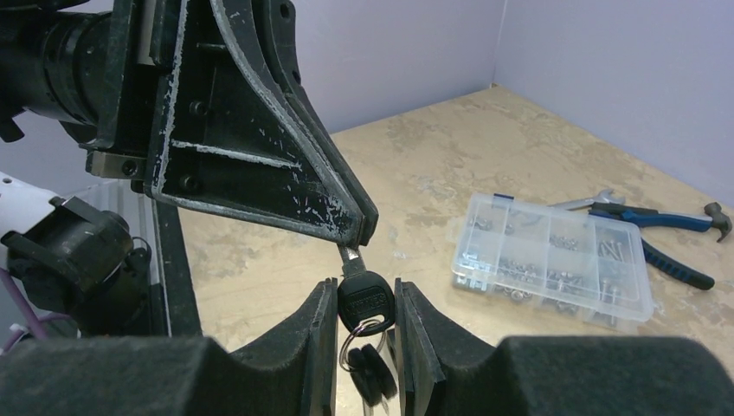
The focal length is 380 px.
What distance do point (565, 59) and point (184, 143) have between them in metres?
0.735

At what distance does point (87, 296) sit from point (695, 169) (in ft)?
2.577

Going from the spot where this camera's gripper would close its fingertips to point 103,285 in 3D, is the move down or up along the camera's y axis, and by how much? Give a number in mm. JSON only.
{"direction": "down", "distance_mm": 46}

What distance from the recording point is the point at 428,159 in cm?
64.0

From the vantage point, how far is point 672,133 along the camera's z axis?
1.850ft

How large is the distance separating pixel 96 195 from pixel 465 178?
590 mm

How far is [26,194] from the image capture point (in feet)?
1.070

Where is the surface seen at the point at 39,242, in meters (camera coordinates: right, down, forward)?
(-0.286, 0.025, 0.318)

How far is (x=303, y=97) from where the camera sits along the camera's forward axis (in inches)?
6.50

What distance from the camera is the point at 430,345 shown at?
7.6 centimetres

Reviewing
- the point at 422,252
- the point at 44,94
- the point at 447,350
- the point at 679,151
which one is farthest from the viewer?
the point at 679,151

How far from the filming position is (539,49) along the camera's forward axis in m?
0.729

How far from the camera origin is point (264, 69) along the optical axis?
142mm

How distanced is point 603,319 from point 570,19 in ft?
1.743

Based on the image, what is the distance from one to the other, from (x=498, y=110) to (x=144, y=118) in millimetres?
721

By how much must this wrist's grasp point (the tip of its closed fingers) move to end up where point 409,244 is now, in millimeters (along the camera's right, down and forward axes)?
(49, 16, 349)

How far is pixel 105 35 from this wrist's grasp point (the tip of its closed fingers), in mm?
149

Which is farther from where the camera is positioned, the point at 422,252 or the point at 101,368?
the point at 422,252

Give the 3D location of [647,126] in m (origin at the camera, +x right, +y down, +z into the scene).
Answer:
(0.437, -0.139, 0.594)

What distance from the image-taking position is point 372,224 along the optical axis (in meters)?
0.147

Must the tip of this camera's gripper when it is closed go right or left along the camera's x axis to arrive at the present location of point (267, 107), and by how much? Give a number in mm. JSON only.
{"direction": "left", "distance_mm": 39}

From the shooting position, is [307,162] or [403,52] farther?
[403,52]

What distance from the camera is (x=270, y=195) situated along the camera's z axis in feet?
0.479

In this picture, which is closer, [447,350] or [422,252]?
[447,350]

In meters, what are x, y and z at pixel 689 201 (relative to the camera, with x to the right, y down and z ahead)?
(0.456, -0.017, 0.536)

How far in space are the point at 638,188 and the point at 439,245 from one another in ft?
1.087

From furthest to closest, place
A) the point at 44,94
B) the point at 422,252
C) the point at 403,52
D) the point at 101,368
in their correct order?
1. the point at 403,52
2. the point at 422,252
3. the point at 44,94
4. the point at 101,368
